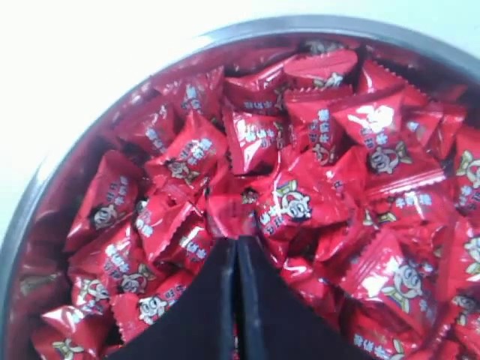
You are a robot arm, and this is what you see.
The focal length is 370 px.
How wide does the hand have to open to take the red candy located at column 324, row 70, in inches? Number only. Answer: 0.5
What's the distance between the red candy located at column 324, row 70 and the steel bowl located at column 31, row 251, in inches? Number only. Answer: 5.7
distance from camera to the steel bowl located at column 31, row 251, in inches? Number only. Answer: 6.2
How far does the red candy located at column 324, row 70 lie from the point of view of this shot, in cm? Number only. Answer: 15.5
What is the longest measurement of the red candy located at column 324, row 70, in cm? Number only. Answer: 2.8
